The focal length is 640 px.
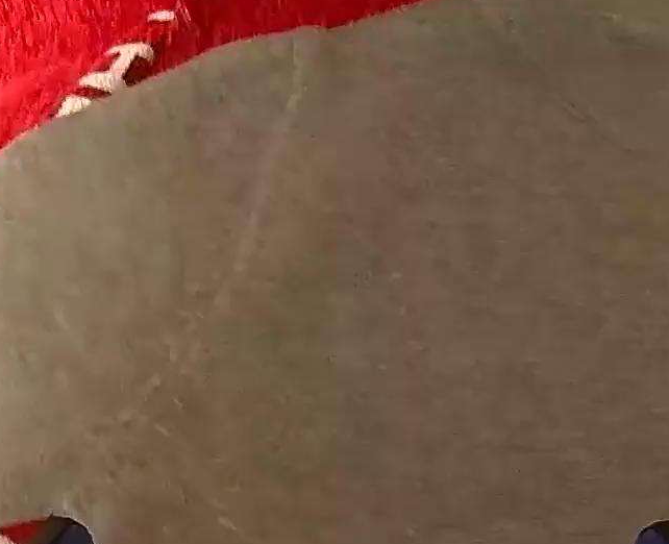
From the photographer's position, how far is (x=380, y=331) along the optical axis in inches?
7.19

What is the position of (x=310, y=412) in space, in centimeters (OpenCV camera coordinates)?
(-0.7, 3.9, 17.6)

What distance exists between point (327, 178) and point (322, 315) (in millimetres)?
45

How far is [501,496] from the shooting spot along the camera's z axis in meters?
0.161

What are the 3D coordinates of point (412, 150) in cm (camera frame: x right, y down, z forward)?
(2.5, -3.9, 20.3)

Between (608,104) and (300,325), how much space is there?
0.426ft

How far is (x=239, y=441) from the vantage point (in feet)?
0.576

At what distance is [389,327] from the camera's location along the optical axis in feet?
0.600

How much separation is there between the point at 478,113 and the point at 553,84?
31 mm

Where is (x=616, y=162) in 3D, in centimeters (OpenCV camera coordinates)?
(9.2, -3.8, 19.7)

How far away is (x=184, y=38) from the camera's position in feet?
0.824

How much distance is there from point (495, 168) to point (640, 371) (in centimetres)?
7.7

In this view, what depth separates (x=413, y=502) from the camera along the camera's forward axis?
16.3 cm

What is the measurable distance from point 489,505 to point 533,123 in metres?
0.123

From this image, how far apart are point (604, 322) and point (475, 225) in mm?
48

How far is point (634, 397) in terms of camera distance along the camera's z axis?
0.166 m

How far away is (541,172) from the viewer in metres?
0.197

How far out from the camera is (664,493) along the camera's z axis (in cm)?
15.4
